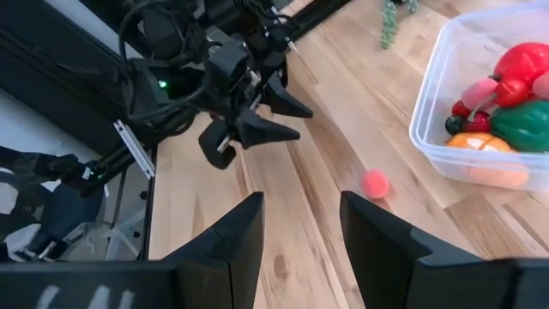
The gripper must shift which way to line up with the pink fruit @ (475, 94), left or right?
Right
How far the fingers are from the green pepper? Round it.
10 in
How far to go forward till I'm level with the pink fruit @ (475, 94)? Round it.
8 in
